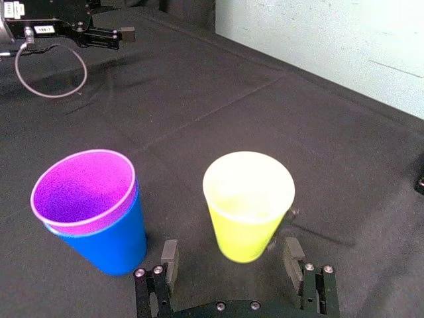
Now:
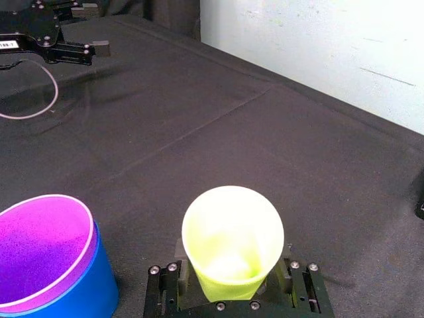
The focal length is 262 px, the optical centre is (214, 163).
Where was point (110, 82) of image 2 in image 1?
[131, 68]
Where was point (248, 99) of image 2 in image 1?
[261, 86]
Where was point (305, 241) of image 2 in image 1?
[312, 208]
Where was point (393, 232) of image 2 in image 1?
[392, 203]
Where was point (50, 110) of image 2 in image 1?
[78, 92]
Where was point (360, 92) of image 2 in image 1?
[369, 84]
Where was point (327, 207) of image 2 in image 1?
[333, 181]
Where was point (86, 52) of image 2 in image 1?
[114, 36]
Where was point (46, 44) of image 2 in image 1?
[79, 29]
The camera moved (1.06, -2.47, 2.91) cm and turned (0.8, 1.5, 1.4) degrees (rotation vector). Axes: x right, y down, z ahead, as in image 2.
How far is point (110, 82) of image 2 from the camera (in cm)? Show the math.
In image 1: (131, 68)
Lens distortion: small
Without the rotation = (131, 68) rotated by (-0.8, -1.5, -1.4) degrees = (122, 73)
Parallax in x = 122 - 110 = 12 px
Pixels from centre = 122 - 214 = -92 px
Depth = (focal length * move right - pixels from centre * move ahead) / parallax = (262 * 1.06 - (-92) * 2.91) / 12 = (277.72 - (-267.72)) / 12 = 545.44 / 12 = 45.5 cm
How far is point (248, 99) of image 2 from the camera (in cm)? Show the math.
In image 1: (261, 86)
Lens distortion: small
Without the rotation = (261, 86) rotated by (-0.8, -1.5, -1.4) degrees = (252, 89)
Parallax in y = 89 - 99 = -10 px
Pixels from centre = 89 - 163 = -74 px
Depth = (focal length * move down - pixels from centre * move ahead) / parallax = (262 * (-2.47) - (-74) * 2.91) / (-10) = (-647.14 - (-215.34)) / (-10) = -431.8 / (-10) = 43.2 cm
